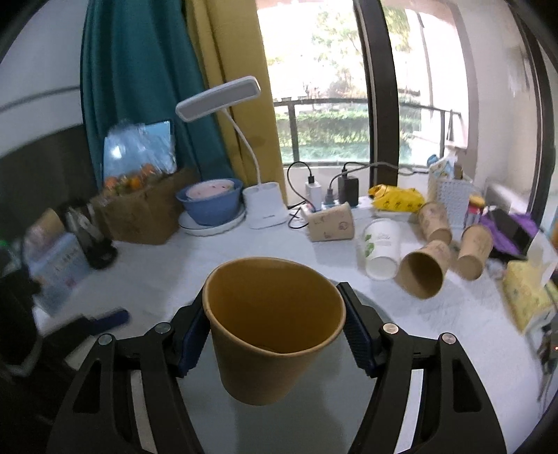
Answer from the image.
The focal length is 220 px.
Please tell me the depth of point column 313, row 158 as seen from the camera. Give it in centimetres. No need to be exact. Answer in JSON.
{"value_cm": 200}

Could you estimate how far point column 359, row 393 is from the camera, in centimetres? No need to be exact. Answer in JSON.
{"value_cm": 16}

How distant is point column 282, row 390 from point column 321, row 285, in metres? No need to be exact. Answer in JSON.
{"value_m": 0.06}

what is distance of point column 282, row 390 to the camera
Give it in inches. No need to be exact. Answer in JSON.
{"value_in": 4}

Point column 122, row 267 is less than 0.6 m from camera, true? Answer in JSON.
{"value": true}

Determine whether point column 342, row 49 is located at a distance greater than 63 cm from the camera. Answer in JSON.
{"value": true}

